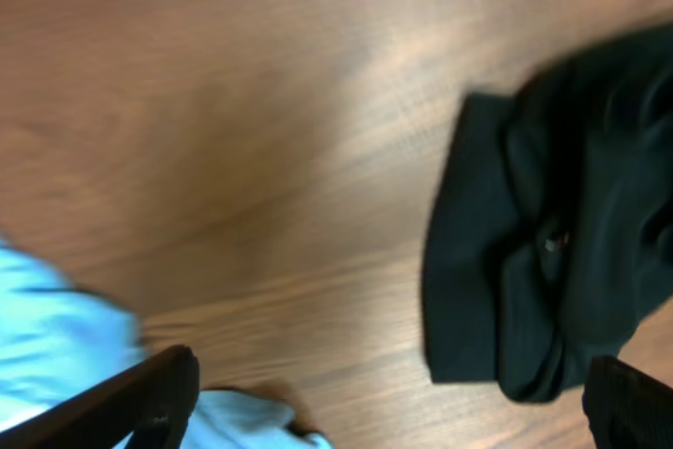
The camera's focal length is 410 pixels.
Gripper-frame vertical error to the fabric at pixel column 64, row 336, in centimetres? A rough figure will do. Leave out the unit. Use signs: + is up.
-9
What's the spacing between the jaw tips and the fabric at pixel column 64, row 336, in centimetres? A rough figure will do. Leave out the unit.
24
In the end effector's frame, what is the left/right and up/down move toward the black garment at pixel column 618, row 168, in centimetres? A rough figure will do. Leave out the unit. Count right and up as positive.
(+12, +1)
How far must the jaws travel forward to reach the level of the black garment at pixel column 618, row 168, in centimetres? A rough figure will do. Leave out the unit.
13
